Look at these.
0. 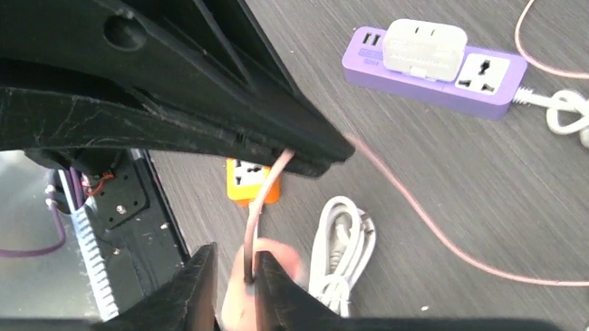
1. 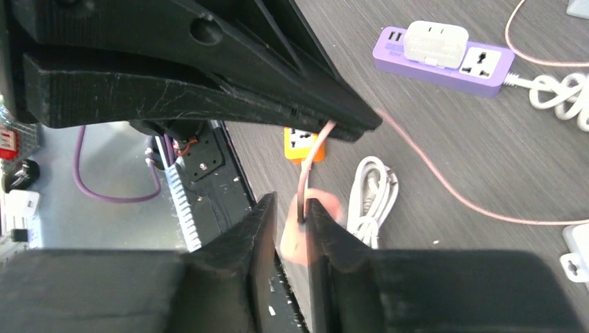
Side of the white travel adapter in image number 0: right.
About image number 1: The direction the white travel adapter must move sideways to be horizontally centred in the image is left.
